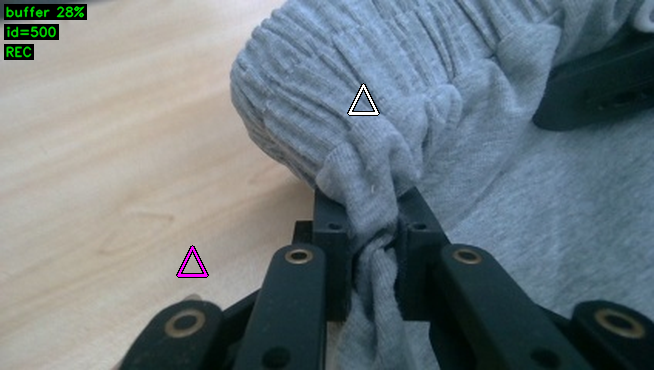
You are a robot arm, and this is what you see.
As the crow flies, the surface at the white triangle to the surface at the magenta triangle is 4.0 inches.
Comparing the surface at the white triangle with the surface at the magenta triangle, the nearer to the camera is the surface at the white triangle.
